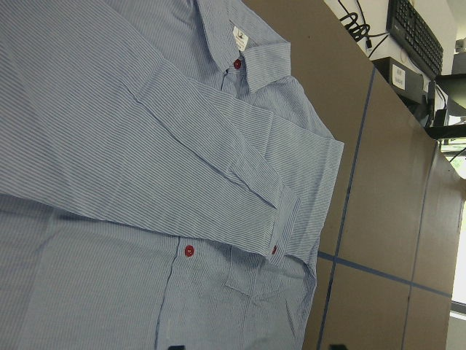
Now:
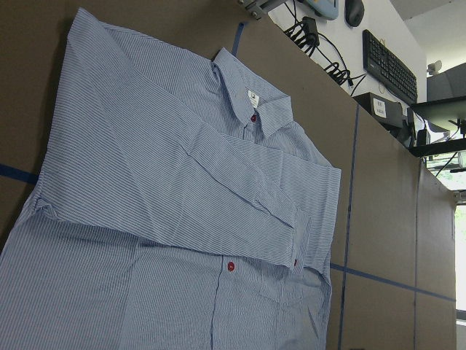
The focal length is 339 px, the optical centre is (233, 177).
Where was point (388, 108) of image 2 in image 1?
[408, 78]
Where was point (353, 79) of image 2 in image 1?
[372, 38]
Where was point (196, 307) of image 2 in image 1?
[136, 300]
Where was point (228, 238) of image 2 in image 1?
[187, 216]
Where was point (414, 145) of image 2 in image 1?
[431, 125]
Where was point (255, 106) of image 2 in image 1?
[242, 49]
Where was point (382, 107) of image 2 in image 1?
[402, 77]
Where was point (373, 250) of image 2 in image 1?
[371, 239]
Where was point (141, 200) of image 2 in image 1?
[55, 157]
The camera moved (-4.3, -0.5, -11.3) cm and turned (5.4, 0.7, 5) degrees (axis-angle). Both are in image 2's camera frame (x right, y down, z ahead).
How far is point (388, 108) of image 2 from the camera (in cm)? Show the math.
In image 1: (408, 78)
Lens distortion: small
Corrected for the turn = (408, 78) rotated by (-5.4, -0.7, -5) degrees = (391, 98)
Shift in y = 98 - 108 = -10 px
Pixels from centre = 98 - 177 = -79 px
Depth = (focal length × move down - pixels from centre × move ahead) / shift = (339 × (-0.5) - (-79) × (-11.3)) / (-10) = (-169.5 - 892.7) / (-10) = -1062.2 / (-10) = 106.2 cm
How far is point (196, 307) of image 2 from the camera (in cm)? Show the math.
In image 1: (136, 300)
Lens distortion: small
Corrected for the turn = (136, 300) rotated by (-5.4, -0.7, -5) degrees = (140, 347)
Shift in x = 140 - 196 = -56 px
Pixels from centre = 140 - 233 = -93 px
Depth = (focal length × move right - pixels from centre × move ahead) / shift = (339 × (-4.3) - (-93) × (-11.3)) / (-56) = (-1457.7 - 1050.9) / (-56) = -2508.6 / (-56) = 44.8 cm
